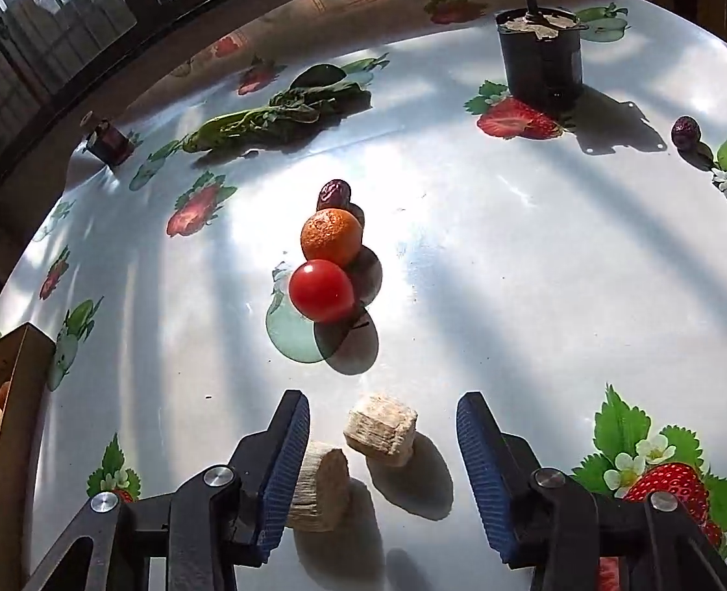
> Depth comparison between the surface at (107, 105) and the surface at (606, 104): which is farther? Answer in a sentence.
Out of the surface at (107, 105) and the surface at (606, 104), the one further from the camera is the surface at (107, 105).
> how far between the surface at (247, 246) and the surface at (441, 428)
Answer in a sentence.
The straight-line distance between the surface at (247, 246) and the surface at (441, 428) is 17.0cm.
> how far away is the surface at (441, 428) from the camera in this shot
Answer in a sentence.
The estimated depth of the surface at (441, 428) from the camera is 14.5cm.
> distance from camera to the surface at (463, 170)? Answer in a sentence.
The distance between the lens and the surface at (463, 170) is 22.1cm.
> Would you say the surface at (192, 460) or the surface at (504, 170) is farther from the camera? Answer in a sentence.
Between the surface at (192, 460) and the surface at (504, 170), the one lying at greater depth is the surface at (504, 170).
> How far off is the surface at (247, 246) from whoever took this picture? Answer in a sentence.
The surface at (247, 246) has a depth from the camera of 25.0cm.
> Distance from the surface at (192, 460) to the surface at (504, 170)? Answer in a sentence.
The actual distance between the surface at (504, 170) and the surface at (192, 460) is close to 22.9cm.
